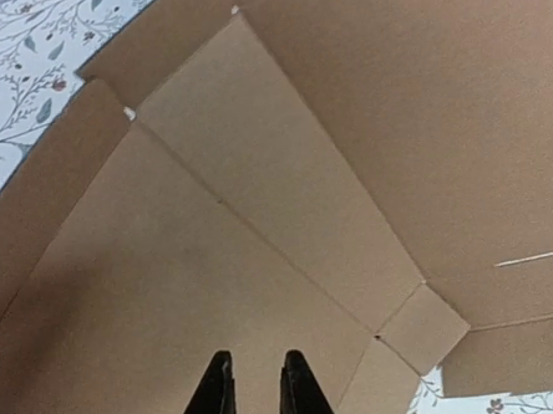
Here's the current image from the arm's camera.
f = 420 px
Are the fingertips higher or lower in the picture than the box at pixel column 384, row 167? lower
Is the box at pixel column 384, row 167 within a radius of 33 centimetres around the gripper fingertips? yes
